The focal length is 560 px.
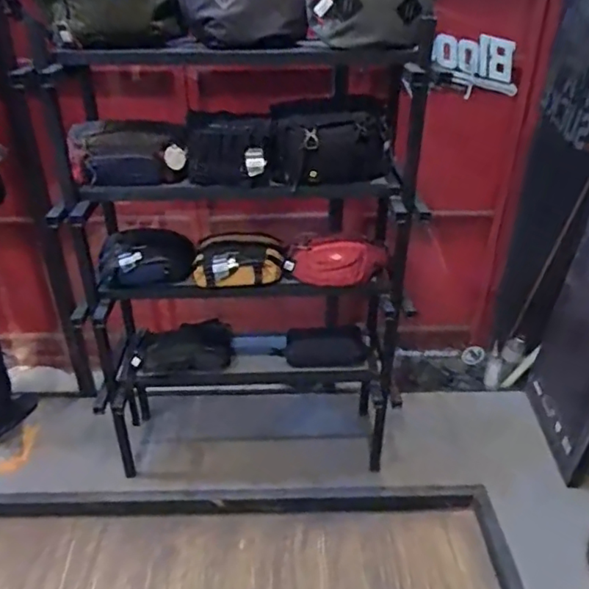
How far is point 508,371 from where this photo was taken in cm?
227.4

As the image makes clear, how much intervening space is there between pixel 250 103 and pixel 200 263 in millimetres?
725

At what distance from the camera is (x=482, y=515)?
1802 mm

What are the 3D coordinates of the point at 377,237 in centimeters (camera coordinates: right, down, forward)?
(26.4, -18.2, 178.5)

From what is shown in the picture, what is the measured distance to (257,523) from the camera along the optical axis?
70.34 inches

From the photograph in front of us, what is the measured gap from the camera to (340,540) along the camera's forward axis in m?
1.716

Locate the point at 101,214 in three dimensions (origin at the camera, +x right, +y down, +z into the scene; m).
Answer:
(-0.561, -0.232, 1.624)

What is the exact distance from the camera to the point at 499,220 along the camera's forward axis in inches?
85.74

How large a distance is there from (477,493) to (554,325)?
2.170ft

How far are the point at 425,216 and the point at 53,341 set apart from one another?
1.704 metres

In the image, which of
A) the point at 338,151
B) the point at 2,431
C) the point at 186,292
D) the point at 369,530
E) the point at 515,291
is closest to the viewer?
the point at 338,151

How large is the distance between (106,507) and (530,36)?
211.5 cm

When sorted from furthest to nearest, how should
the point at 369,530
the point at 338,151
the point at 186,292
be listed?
the point at 369,530 > the point at 186,292 > the point at 338,151

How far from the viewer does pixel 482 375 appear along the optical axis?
2308 millimetres

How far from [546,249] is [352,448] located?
41.99 inches

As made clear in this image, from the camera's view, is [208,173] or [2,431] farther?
[2,431]

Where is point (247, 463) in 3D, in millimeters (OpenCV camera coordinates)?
(-164, 582, 1927)

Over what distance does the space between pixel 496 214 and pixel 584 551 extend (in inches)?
46.89

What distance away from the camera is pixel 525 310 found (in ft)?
7.333

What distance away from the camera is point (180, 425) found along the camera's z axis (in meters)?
2.150

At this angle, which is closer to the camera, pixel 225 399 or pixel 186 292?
pixel 186 292

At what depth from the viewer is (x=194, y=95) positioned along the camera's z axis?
1.865 m

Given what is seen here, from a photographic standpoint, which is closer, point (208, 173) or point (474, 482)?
point (208, 173)
